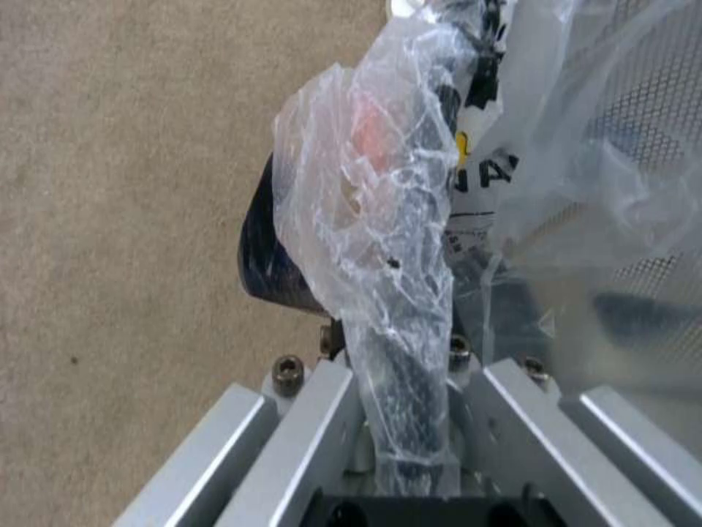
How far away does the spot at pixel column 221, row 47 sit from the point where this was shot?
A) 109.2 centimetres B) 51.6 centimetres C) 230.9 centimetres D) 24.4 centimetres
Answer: B) 51.6 centimetres
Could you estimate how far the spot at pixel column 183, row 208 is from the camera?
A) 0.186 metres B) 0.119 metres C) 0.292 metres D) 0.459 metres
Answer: D) 0.459 metres
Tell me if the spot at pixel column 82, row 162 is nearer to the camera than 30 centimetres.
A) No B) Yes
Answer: A) No
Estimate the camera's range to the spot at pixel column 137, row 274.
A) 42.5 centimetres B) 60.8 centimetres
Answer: A) 42.5 centimetres
